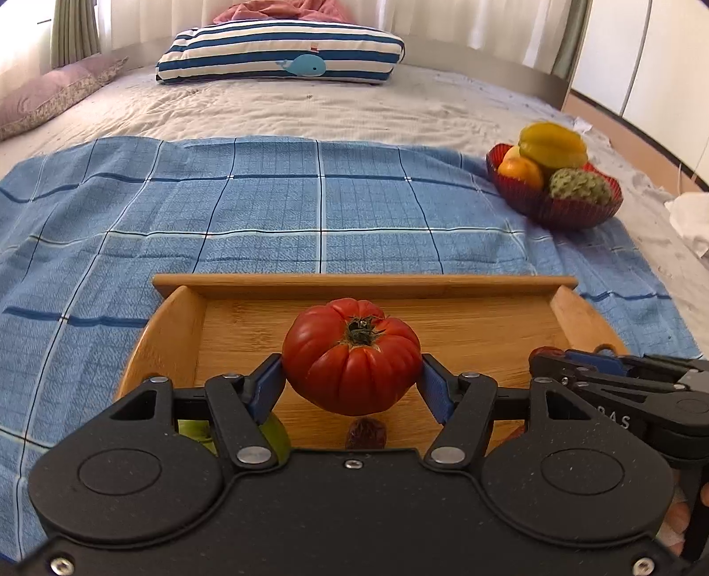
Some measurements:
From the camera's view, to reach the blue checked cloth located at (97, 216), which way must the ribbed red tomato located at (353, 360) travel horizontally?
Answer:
Left
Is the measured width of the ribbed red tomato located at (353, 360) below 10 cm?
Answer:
Yes
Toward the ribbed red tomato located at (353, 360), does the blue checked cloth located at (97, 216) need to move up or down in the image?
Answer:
Down
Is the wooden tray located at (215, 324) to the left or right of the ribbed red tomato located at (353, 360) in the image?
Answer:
Left
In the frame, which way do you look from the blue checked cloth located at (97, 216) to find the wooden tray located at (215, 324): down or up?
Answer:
Down
